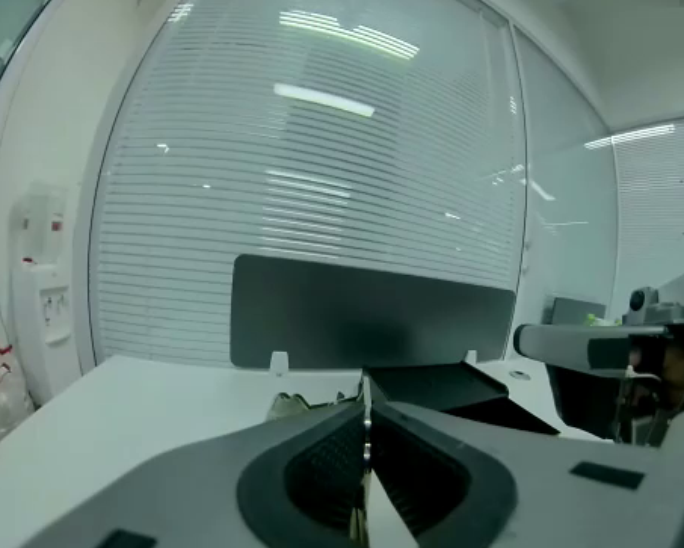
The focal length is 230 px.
From where this photo was taken, how far away is the dark panel at (367, 310)?
A. 163.7 centimeters
B. 50.4 centimeters
C. 90.8 centimeters
B. 50.4 centimeters
Check which of the spot at pixel (570, 344) and the spot at pixel (381, 296) is farther from the camera.
A. the spot at pixel (381, 296)
B. the spot at pixel (570, 344)
A. the spot at pixel (381, 296)
Is the spot at pixel (524, 246) at less than 110 centimeters from the camera?
A. No
B. Yes
B. Yes
How much further from the camera does the spot at pixel (397, 346) appear to be than the spot at pixel (177, 296)?
A. 4.7 centimeters
B. 9.7 centimeters
C. 19.9 centimeters
B. 9.7 centimeters
Please compare the spot at pixel (189, 157) and the spot at pixel (542, 234) and say which is nearer to the camera.
A. the spot at pixel (542, 234)
B. the spot at pixel (189, 157)
B. the spot at pixel (189, 157)
Distance of the dark panel at (367, 310) relative to the spot at pixel (524, 246)?
A. 29.6 centimeters
B. 62.5 centimeters
C. 6.7 centimeters
D. 14.0 centimeters
B. 62.5 centimeters
